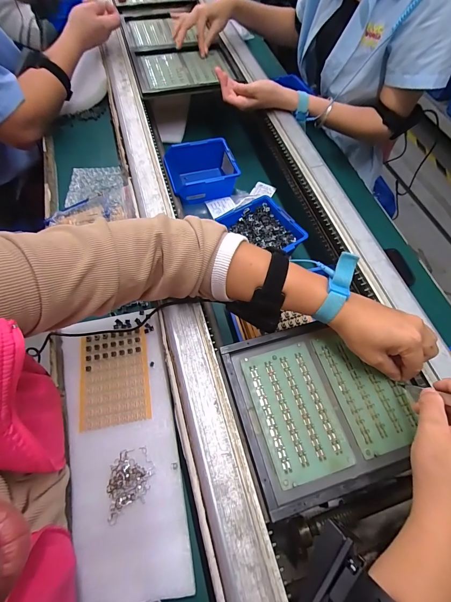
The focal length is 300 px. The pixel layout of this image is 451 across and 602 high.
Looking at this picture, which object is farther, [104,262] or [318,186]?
[318,186]

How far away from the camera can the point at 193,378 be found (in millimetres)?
340

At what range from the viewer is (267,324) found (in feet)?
1.25

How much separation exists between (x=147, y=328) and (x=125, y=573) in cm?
26.3

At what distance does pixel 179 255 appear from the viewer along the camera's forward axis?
0.31 meters

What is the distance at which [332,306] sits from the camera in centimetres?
32.5

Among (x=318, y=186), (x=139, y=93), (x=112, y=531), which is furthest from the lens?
(x=139, y=93)

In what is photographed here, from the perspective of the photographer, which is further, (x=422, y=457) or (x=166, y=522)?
(x=166, y=522)

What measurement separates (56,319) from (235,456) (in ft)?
0.72

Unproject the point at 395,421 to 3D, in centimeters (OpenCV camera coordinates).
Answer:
(18.9, 13.4, 33.8)

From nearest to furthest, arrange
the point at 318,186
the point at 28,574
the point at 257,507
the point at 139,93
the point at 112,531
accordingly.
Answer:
the point at 28,574 < the point at 257,507 < the point at 112,531 < the point at 318,186 < the point at 139,93

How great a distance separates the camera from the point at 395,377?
0.35 metres

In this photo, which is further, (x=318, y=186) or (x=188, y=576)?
(x=318, y=186)

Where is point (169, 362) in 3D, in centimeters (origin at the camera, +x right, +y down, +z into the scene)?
(-6.6, 7.3, 35.9)

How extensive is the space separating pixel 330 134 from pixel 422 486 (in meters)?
0.80

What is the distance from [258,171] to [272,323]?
0.46 metres

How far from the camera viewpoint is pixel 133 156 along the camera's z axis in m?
0.52

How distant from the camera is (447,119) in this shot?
5.966ft

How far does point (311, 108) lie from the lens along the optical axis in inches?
23.04

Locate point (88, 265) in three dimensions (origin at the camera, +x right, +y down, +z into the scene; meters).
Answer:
(-0.123, -0.032, 0.273)

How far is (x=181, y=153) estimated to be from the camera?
64.7 cm

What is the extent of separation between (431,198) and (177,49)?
71.04 inches

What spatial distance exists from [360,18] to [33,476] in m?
0.83
